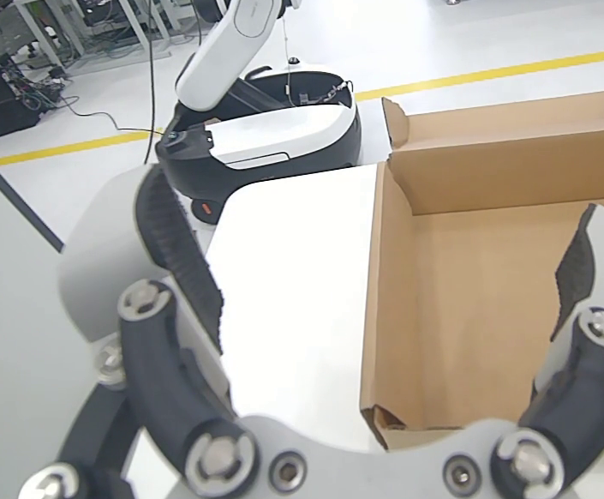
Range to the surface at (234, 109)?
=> around 1.46 m
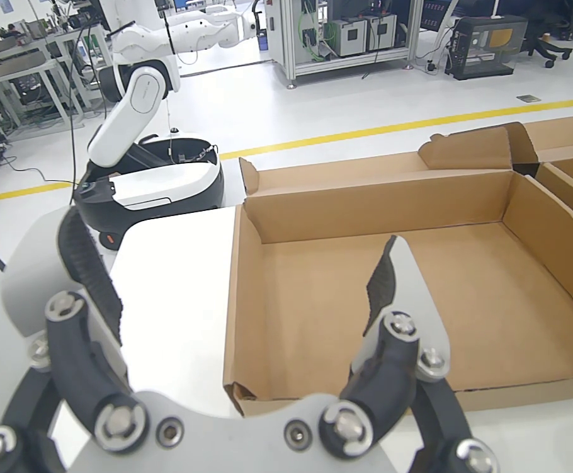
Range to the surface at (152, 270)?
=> around 0.38 m
